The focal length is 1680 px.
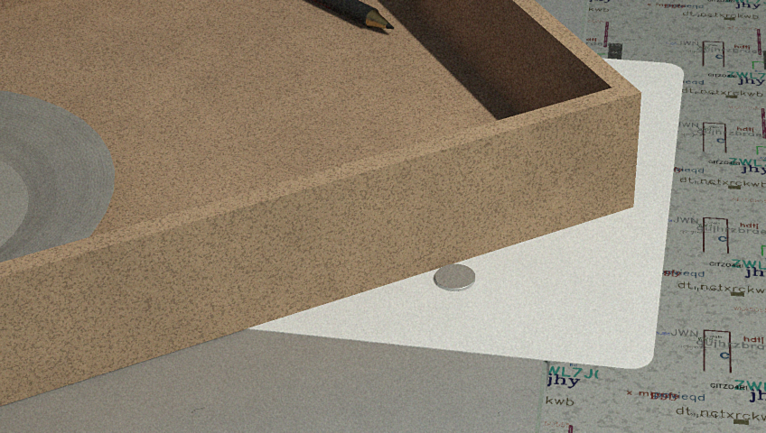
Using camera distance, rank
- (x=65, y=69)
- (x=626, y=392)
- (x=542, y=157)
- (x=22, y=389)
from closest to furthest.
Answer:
(x=22, y=389), (x=542, y=157), (x=65, y=69), (x=626, y=392)

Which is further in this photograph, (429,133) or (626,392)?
(626,392)

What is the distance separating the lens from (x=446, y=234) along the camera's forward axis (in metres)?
0.888

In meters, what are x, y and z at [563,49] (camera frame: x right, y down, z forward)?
(0.100, -0.093, 0.939)

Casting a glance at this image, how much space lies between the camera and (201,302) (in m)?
0.840

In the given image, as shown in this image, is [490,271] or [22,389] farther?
[490,271]

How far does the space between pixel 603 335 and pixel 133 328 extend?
23.5cm

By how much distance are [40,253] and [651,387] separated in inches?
48.63

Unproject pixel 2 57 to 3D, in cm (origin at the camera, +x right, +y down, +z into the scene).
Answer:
(-24.6, -10.3, 108.9)

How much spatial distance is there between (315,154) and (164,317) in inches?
7.34

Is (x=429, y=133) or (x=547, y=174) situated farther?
(x=429, y=133)

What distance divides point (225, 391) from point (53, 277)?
0.102 meters

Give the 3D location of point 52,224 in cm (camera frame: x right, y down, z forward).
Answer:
(-18.0, 0.4, 91.8)

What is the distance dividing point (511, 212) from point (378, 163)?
0.092 metres

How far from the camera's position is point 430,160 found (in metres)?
0.856

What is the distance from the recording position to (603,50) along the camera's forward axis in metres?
2.541

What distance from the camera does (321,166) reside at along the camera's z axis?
3.200 ft

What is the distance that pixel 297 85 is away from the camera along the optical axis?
104.9 cm

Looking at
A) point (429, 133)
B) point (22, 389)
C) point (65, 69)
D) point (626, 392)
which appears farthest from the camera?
point (626, 392)

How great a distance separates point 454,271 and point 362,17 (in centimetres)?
26.5

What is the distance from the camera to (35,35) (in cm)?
111.1

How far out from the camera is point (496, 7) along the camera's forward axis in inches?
39.53

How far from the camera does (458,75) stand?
3.456 feet
